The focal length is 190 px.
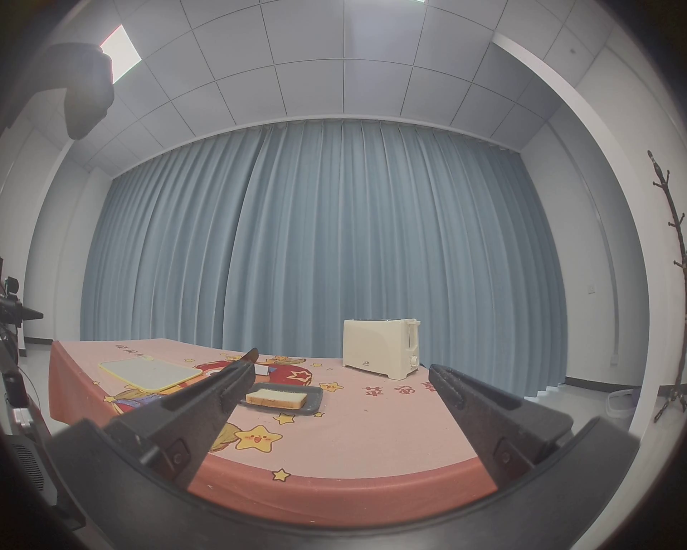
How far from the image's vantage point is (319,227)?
130.1cm

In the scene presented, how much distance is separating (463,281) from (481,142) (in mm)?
1674

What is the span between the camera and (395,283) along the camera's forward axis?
122.8cm

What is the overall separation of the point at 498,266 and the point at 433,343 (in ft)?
2.689

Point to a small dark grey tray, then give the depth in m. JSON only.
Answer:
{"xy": [310, 406], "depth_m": 0.279}

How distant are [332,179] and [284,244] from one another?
2.146 ft

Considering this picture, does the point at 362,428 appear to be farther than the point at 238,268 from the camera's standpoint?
No

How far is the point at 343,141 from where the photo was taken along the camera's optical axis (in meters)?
1.484

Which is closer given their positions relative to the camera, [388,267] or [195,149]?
[388,267]

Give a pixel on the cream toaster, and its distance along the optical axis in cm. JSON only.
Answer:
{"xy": [379, 347], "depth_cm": 49.1}

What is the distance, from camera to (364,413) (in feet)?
0.907

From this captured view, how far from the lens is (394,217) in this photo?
130.9cm

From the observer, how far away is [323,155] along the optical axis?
145.2 cm

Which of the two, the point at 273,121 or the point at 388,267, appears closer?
the point at 388,267

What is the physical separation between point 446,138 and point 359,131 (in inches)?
35.70

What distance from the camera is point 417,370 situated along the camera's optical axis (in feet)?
1.644

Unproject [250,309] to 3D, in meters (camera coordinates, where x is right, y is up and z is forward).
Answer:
(-0.633, -0.239, 1.167)

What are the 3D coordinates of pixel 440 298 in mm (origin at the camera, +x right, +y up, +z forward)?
(678, -164, 1208)

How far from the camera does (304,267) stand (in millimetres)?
1235
